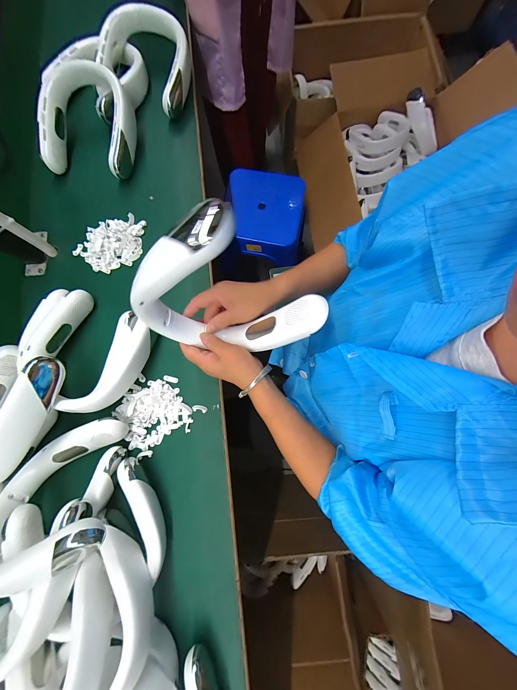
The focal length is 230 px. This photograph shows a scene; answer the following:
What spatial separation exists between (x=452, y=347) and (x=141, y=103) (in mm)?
810

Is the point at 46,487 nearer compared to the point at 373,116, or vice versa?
the point at 46,487

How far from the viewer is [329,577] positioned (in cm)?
85.6

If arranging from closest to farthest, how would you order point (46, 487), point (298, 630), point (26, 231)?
point (46, 487) → point (26, 231) → point (298, 630)

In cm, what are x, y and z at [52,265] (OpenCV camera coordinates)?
(-44.6, -17.1, 50.8)

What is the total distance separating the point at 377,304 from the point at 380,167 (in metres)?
1.022

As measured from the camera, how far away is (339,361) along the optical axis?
0.967 feet

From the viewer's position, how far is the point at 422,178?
0.223m

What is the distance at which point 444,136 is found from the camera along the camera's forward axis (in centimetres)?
113.9

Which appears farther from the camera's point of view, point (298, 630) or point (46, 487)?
point (298, 630)

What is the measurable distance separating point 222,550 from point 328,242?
121.3 centimetres

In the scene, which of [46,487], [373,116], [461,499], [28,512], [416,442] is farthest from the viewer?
[373,116]

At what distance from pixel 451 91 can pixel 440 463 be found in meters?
1.542

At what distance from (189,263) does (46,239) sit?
545 mm

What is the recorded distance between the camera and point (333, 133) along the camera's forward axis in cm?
99.0

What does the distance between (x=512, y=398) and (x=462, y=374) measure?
2.8 cm

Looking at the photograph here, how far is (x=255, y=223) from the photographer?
1024mm

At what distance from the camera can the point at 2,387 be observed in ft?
1.388

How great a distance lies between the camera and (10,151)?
545mm

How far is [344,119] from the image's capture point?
1.014 metres

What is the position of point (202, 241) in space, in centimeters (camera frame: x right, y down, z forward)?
(-4.4, -8.1, 18.5)

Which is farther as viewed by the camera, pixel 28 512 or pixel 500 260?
pixel 28 512

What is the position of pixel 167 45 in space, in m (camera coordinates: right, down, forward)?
(-0.213, -0.704, 0.550)
